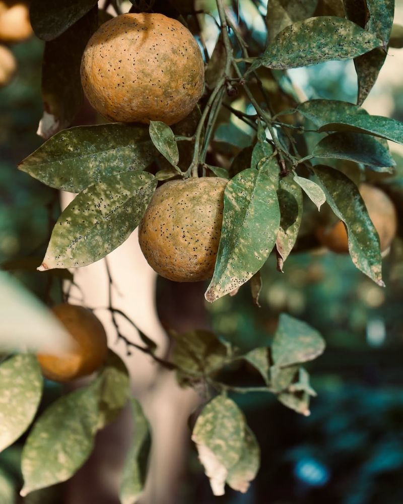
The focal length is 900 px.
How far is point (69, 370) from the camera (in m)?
0.62
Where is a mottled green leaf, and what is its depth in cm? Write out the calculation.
Pixel: (89, 155)
Endpoints: (20, 169), (151, 142)
Span in the image = √((151 - 20)² + (169 - 142)²) = 134 px
True span ≈ 7.3 cm
Distance from the camera = focal length · true span / span in the image = 900 · 7.3 / 134 = 49.0 cm
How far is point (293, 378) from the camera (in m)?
0.73
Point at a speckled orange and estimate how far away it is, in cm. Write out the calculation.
Pixel: (142, 69)
Endpoints: (81, 62), (203, 76)
Span in the image = √((203 - 81)² + (76 - 62)²) = 123 px
True span ≈ 6.6 cm
Distance from the camera = focal length · true span / span in the image = 900 · 6.6 / 123 = 48.3 cm
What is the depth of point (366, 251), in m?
0.50
